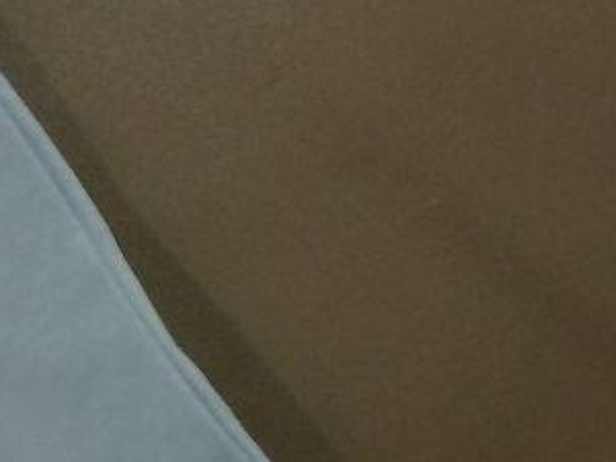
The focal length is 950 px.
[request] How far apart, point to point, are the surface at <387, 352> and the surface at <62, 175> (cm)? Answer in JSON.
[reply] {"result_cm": 6.9}
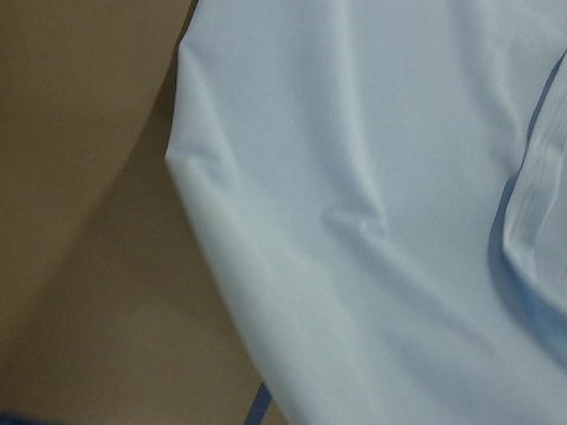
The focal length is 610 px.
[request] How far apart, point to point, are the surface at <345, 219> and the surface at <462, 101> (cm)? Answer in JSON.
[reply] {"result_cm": 10.3}
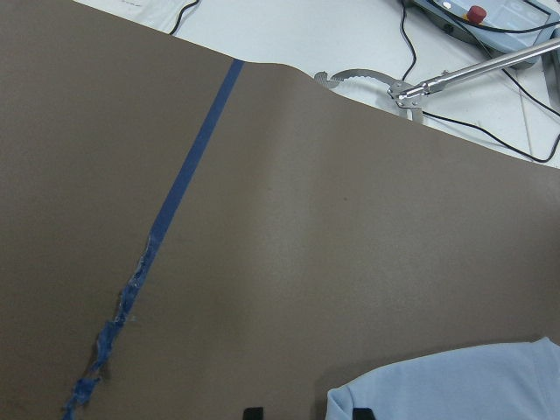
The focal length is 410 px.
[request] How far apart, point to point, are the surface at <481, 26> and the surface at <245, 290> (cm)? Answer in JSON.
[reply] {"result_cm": 64.2}
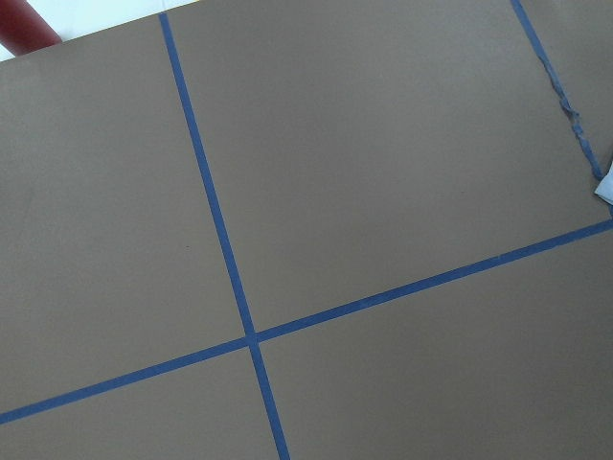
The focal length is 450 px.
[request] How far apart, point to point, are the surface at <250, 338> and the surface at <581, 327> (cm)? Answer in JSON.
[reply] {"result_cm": 33.3}
